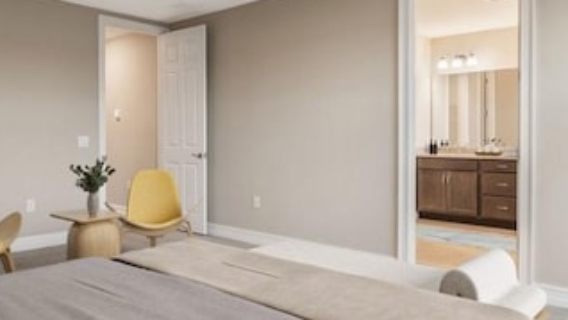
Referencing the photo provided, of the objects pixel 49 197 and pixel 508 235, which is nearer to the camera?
pixel 49 197

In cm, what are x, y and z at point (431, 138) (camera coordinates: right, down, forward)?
(217, -30, 809)

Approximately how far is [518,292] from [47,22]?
492cm

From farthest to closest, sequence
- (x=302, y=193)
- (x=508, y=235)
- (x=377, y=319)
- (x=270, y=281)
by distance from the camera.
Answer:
(x=508, y=235) > (x=302, y=193) > (x=270, y=281) > (x=377, y=319)

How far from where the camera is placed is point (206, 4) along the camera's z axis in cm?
564

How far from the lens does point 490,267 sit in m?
2.19

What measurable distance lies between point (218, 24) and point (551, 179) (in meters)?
3.76

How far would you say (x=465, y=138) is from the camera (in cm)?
793

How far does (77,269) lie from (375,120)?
320 centimetres

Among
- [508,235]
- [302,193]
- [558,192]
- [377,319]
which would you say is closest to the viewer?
[377,319]

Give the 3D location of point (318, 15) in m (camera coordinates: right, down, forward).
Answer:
(0.31, -1.33, 5.07)

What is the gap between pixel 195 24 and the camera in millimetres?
6206

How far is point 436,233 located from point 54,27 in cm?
487

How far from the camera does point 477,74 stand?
7.78m

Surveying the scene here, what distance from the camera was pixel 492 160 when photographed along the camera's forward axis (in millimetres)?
6837

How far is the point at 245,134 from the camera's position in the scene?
572cm

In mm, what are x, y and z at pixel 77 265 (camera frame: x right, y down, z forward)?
(-839, 428, 2053)

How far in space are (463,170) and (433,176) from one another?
17.8 inches

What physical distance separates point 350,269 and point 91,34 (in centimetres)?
438

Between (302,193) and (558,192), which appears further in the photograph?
(302,193)

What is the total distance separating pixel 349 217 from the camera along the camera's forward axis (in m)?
4.85

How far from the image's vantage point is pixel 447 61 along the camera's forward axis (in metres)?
8.03
